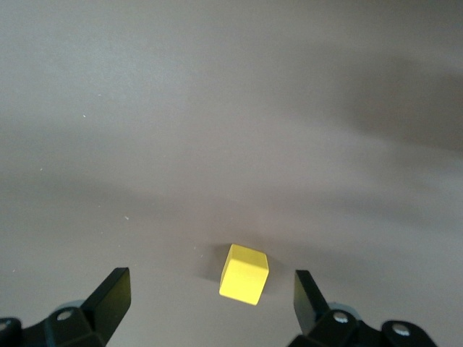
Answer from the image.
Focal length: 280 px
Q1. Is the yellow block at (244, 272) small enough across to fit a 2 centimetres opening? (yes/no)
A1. no

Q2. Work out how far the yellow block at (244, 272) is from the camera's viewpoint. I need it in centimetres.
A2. 33.4

